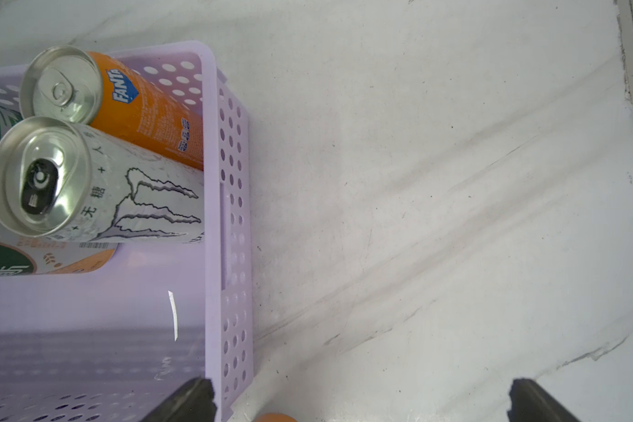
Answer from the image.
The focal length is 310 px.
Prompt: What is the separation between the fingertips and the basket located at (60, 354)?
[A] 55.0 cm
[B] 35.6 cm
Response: [B]

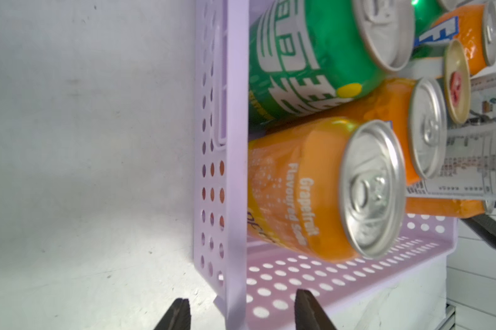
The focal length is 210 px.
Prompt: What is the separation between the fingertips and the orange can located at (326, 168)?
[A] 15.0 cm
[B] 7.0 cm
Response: [B]

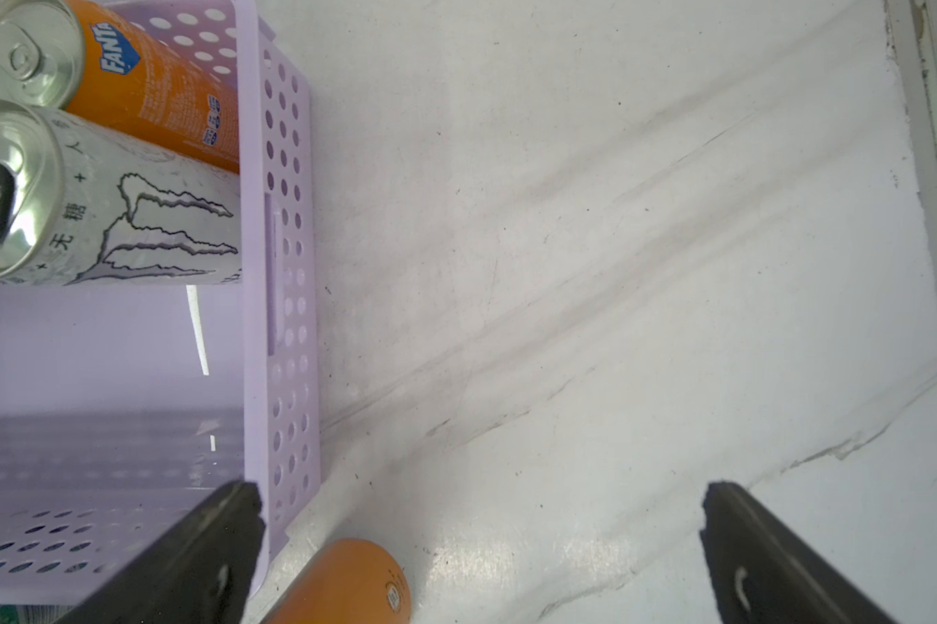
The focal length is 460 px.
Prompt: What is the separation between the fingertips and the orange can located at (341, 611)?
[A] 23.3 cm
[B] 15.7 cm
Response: [B]

